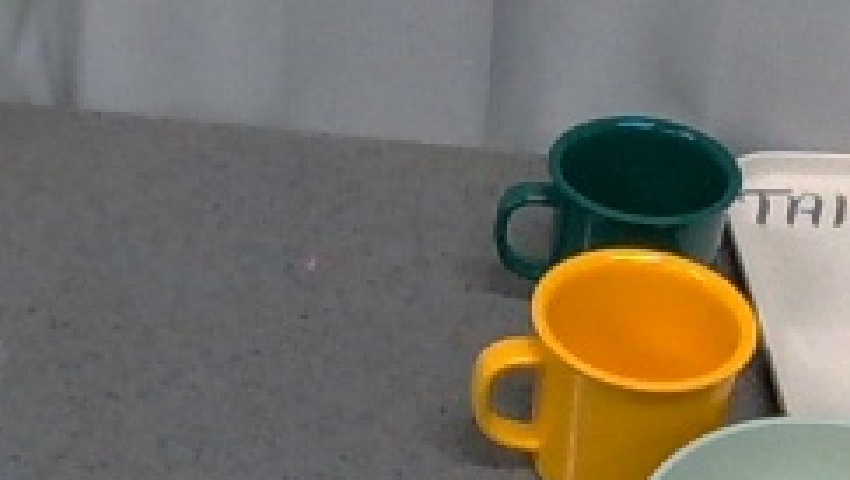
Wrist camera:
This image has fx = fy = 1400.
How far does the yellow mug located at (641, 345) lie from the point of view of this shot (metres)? 0.505 m
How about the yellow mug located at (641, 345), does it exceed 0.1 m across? nope
